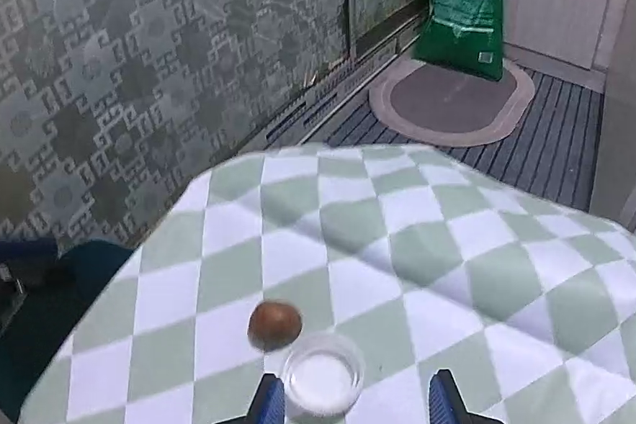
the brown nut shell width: 2.1 cm
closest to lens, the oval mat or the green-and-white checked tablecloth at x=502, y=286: the green-and-white checked tablecloth
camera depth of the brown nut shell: 17.2 cm
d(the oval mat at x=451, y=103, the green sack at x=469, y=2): 31.9 cm
